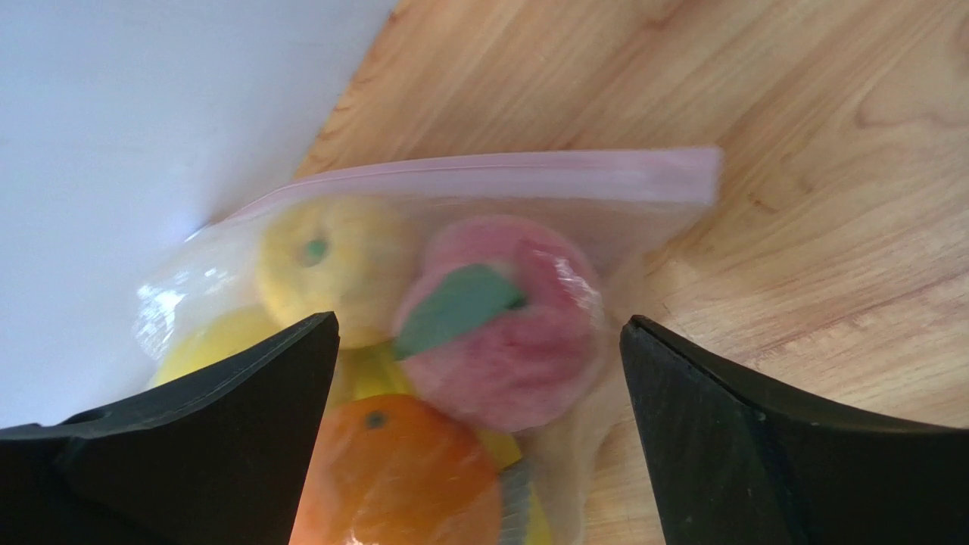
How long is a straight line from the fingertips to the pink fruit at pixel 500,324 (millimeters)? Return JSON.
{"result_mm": 9}
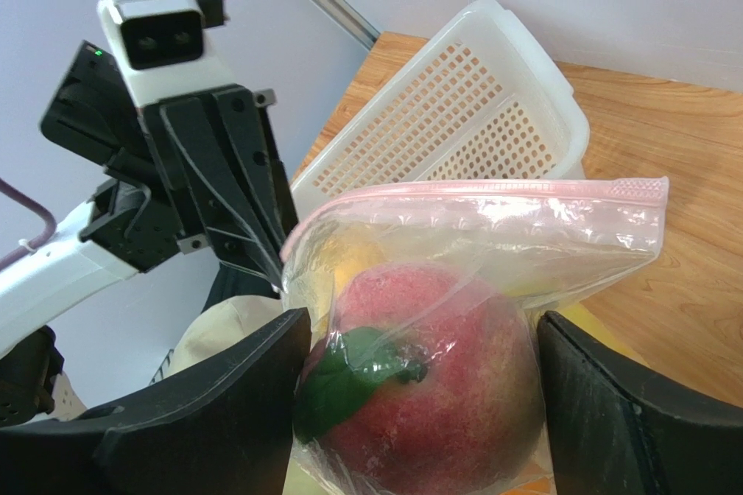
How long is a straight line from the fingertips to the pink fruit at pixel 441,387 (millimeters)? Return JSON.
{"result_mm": 39}
